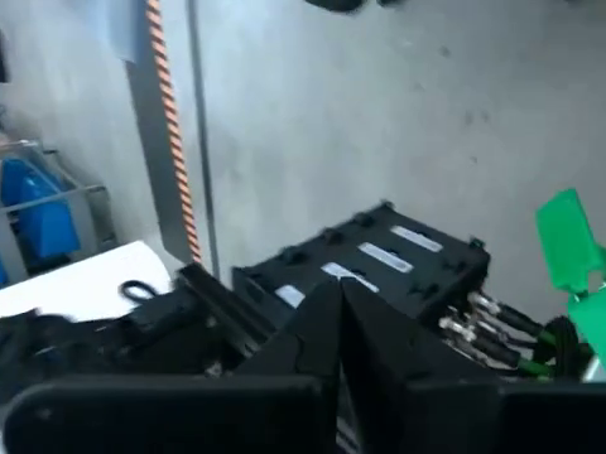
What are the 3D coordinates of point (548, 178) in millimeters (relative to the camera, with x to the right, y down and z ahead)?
(369, -73, 611)

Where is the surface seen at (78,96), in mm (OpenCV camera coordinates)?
(-1048, -611, 1905)

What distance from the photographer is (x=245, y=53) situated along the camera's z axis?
1.055m

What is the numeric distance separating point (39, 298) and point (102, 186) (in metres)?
0.870

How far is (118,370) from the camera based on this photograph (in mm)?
240

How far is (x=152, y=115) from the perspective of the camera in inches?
59.79

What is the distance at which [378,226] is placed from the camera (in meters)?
0.322

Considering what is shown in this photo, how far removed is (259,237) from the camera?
126.9 cm

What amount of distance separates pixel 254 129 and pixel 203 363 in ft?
3.091

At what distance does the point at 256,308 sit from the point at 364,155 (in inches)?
26.40

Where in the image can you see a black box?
(370, 271)

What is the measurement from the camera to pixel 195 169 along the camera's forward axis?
1.442m

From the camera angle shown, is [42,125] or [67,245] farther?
[42,125]

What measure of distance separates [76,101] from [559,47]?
2.017 metres

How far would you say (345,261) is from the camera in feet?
0.942

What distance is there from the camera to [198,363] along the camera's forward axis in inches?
10.31

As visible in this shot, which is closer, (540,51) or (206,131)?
(540,51)

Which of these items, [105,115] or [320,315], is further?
[105,115]
